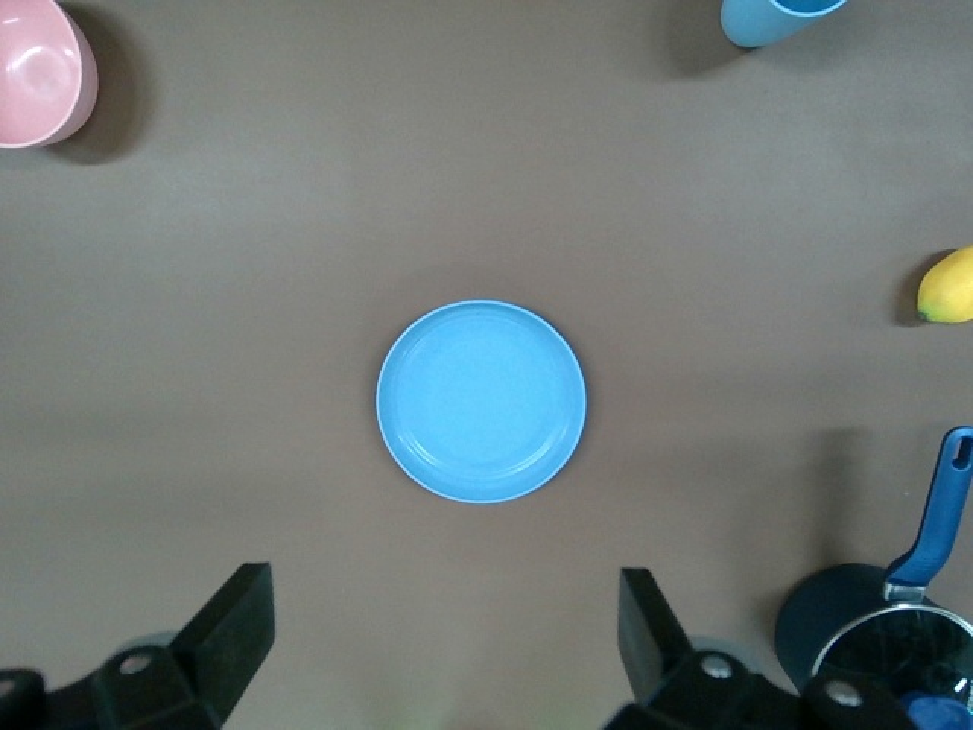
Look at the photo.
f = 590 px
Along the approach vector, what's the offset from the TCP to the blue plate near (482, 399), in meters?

About 0.411 meters along the axis.

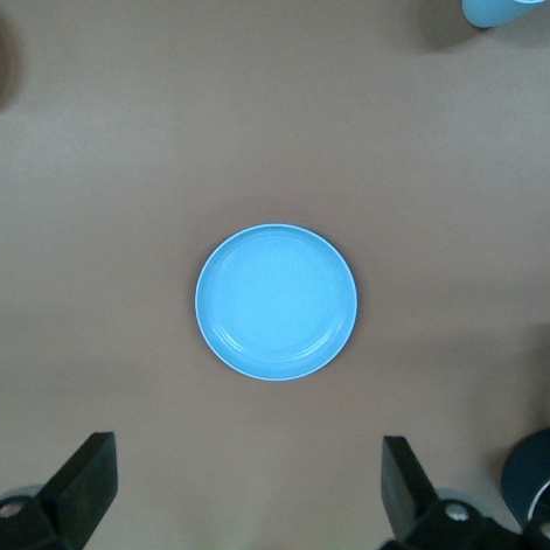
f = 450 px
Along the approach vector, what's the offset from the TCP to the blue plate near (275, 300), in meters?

About 0.410 meters along the axis.

